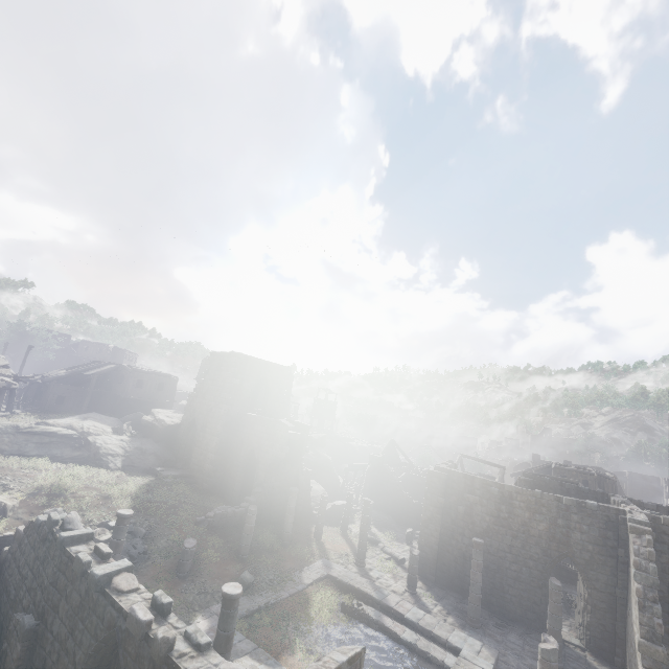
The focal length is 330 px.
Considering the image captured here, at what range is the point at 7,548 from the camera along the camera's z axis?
1148 centimetres

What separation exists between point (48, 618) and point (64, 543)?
1692 millimetres

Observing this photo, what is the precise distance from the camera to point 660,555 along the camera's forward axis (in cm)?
1608

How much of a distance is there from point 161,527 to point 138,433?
14142 millimetres

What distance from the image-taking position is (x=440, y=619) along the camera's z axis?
56.0ft

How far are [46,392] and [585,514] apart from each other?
147 ft

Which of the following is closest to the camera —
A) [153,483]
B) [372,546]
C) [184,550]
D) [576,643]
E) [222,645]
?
[222,645]

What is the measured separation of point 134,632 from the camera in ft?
21.5

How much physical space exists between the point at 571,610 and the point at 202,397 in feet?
95.9

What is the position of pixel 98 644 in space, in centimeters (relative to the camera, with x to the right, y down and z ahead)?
(-506, 666, 719)

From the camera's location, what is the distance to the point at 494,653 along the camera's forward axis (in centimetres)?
1456

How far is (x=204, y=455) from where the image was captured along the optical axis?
26.0 meters

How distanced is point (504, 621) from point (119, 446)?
2772 centimetres

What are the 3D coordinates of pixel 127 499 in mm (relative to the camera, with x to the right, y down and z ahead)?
(-12048, 9559, 19422)

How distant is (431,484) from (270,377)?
1531 cm

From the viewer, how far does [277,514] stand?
23.8 metres

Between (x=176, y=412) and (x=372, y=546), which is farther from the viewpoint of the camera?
(x=176, y=412)

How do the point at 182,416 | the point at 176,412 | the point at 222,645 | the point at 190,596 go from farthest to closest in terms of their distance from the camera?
1. the point at 176,412
2. the point at 182,416
3. the point at 190,596
4. the point at 222,645

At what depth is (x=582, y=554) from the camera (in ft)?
57.9

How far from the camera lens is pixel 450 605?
734 inches

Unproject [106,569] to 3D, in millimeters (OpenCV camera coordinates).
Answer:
(-5449, 5599, 7980)

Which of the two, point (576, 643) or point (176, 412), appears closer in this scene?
point (576, 643)

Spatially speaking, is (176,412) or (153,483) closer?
(153,483)
